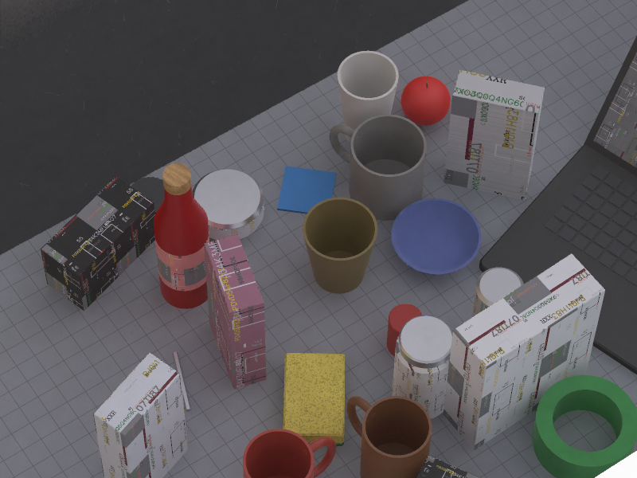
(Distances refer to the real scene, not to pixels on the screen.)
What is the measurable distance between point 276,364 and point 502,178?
0.351m

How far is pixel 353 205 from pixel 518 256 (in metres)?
0.208

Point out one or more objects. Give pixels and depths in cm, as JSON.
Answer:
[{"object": "mug", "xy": [384, 163], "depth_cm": 260.1}]

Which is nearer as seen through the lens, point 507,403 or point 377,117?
point 507,403

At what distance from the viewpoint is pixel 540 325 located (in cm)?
226.8

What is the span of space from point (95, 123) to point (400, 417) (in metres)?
0.744

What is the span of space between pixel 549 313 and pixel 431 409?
0.200m

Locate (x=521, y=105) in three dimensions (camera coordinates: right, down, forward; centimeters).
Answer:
(22.7, -14.9, 243.4)

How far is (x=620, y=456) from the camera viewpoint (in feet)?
7.701

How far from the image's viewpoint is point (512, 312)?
227.6 cm

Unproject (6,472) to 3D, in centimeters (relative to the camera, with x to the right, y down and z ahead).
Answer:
(-34.1, 25.6, 238.5)

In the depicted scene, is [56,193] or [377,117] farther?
[56,193]

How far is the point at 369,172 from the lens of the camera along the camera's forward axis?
248.9 centimetres

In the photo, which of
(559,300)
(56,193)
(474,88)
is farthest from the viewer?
(56,193)

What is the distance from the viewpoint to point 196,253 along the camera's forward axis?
2.405 metres

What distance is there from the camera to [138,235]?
2.500 m

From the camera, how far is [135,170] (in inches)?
119.40

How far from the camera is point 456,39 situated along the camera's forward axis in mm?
2707
